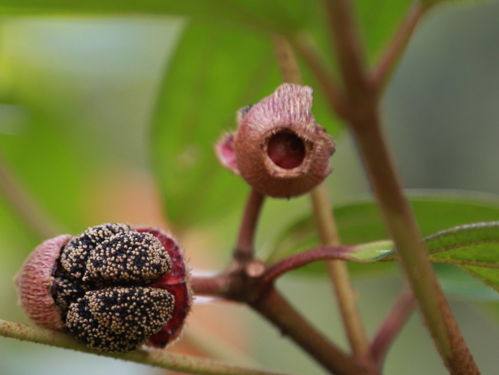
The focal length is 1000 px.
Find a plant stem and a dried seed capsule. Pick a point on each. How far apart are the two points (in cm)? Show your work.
Plant stem: at (330, 231), depth ≈ 9.1 cm
Dried seed capsule: at (109, 287), depth ≈ 7.6 cm
Difference across the image ≈ 1.9 cm
Depth difference = 9.1 − 7.6 = 1.5 cm
Total distance = √(difference across the image² + depth difference²) = √(1.9² + 1.5²) = 2.4 cm
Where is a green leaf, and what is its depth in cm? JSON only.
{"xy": [205, 118], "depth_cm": 11.3}
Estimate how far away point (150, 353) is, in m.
0.08
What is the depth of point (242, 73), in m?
0.11
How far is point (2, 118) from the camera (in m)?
0.15
